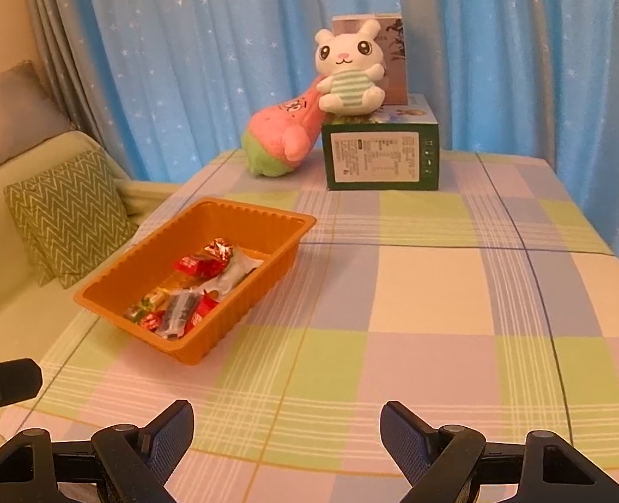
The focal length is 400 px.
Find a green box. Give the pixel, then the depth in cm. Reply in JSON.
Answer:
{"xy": [380, 156], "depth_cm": 70.2}

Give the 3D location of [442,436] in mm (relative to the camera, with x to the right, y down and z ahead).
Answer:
(33, 44, 88)

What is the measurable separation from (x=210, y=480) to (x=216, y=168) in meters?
0.751

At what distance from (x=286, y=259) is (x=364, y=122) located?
1.000ft

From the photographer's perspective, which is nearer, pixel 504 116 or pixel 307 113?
pixel 307 113

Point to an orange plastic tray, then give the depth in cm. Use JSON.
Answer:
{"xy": [109, 287], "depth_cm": 49.9}

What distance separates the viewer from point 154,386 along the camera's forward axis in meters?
0.410

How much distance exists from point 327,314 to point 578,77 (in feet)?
2.671

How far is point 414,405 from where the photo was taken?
14.20 inches

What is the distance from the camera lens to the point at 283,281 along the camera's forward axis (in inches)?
21.46

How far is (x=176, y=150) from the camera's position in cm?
146.5

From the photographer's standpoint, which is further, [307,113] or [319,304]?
[307,113]

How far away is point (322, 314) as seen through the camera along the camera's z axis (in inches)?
19.02

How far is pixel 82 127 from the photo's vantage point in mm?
1507

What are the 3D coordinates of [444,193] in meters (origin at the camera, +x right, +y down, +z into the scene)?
(0.244, -0.110, 0.707)

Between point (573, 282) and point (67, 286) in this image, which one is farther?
point (67, 286)

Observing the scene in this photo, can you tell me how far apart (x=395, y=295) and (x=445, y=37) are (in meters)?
0.654

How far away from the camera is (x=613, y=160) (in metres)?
0.772

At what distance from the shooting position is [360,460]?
1.046 ft
